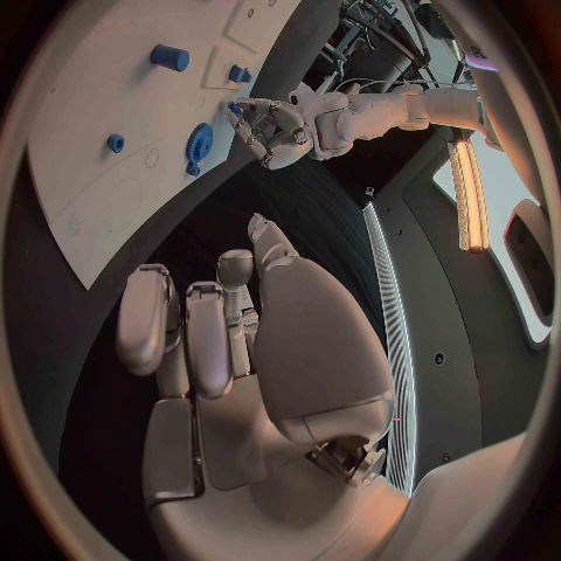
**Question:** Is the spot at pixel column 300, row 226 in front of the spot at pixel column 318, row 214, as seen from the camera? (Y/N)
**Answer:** Y

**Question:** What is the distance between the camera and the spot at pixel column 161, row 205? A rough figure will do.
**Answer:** 223 mm

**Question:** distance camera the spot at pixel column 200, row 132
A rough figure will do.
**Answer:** 195 mm

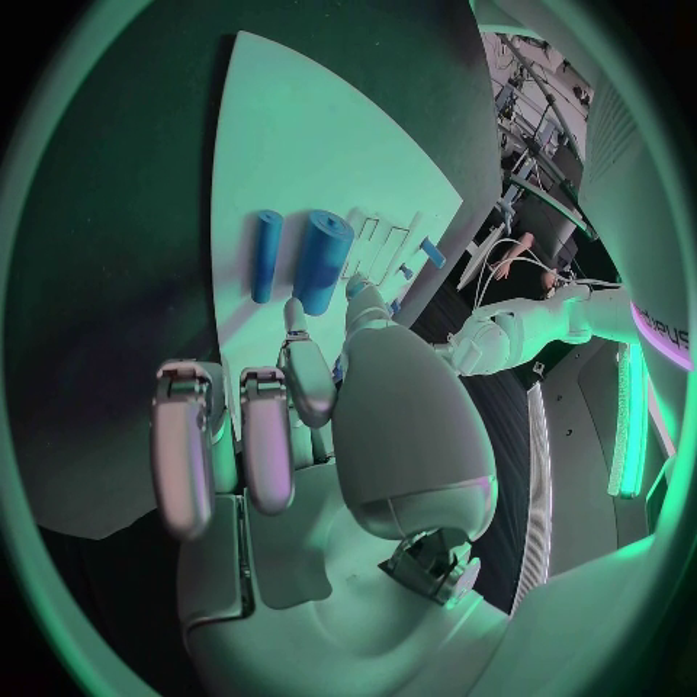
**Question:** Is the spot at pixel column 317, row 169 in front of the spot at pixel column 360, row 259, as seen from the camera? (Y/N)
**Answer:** Y

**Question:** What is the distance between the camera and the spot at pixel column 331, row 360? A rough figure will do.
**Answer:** 356 mm

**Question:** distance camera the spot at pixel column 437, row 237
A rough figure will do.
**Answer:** 307 mm

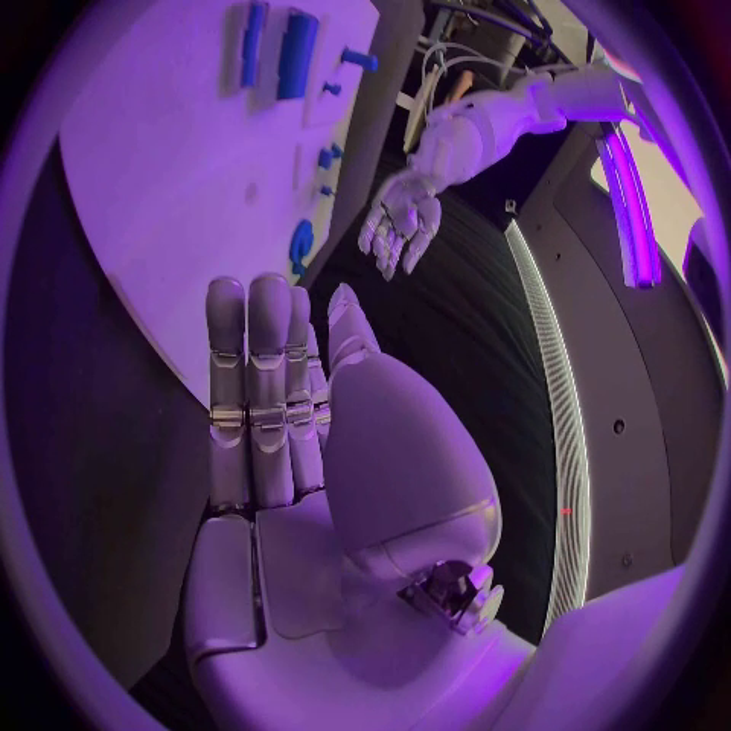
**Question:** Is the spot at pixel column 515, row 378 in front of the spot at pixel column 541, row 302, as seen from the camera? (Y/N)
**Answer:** Y

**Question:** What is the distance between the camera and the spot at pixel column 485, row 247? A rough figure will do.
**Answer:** 1866 mm

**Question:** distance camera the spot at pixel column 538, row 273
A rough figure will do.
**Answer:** 1832 mm

